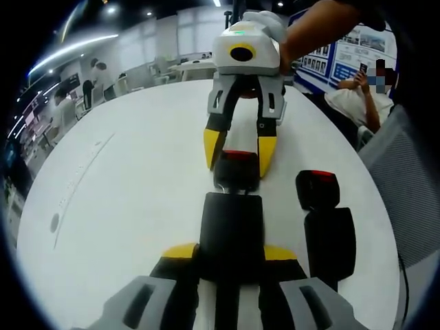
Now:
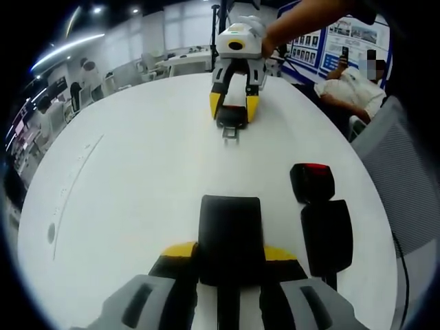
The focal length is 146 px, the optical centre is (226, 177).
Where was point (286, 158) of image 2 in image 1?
[293, 166]
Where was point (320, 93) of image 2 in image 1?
[330, 103]
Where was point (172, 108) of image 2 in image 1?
[183, 111]
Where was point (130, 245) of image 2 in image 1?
[133, 240]
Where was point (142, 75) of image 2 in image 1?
[155, 78]
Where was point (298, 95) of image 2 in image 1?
[308, 104]
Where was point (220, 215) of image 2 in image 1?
[223, 215]
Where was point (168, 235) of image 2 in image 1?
[170, 233]
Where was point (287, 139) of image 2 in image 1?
[294, 146]
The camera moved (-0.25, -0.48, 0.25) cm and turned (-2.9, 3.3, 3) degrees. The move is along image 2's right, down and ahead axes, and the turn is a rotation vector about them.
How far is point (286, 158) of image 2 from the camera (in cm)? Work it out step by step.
Same point in image 1: (293, 166)
Lens distortion: too large to triangulate
Estimated depth ≈ 19.3 cm
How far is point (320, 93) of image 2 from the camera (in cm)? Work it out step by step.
Same point in image 1: (330, 103)
Lens distortion: too large to triangulate
Estimated depth ≈ 79.3 cm
